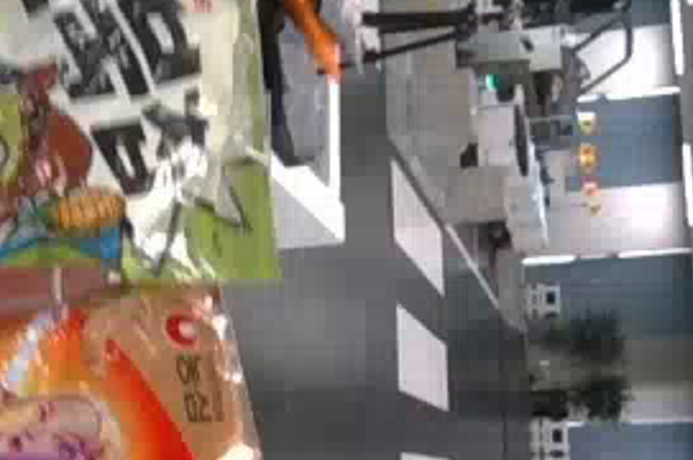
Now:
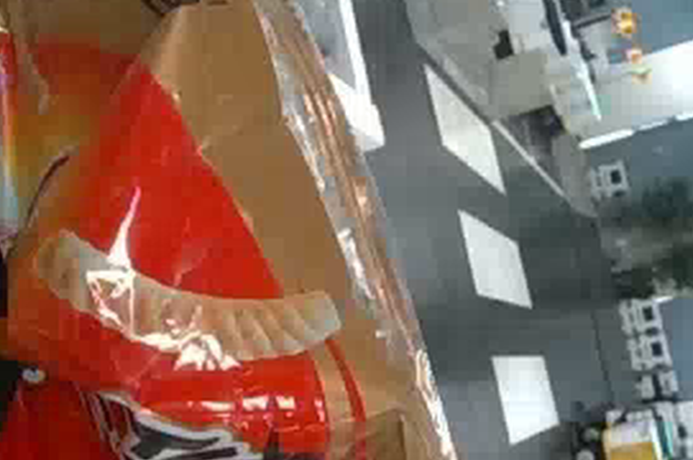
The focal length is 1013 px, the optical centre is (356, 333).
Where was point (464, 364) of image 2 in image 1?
[373, 452]
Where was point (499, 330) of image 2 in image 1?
[414, 428]
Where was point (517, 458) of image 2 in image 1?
out of view
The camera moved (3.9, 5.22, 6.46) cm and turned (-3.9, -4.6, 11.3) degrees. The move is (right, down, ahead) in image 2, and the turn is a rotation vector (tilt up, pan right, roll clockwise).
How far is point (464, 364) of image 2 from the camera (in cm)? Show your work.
Same point in image 1: (373, 452)
Lens distortion: small
Without the rotation = (373, 452) rotated by (3.9, 4.6, -11.3) degrees = (470, 370)
Parallax in x = 470 − 464 = 6 px, too small to triangulate
Estimated depth ≈ 476.5 cm
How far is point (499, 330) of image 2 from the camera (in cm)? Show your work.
Same point in image 1: (414, 428)
Lens distortion: small
Without the rotation = (414, 428) rotated by (3.9, 4.6, -11.3) degrees = (506, 338)
Parallax in y = 338 − 330 = 8 px, too small to triangulate
Estimated depth ≈ 541.9 cm
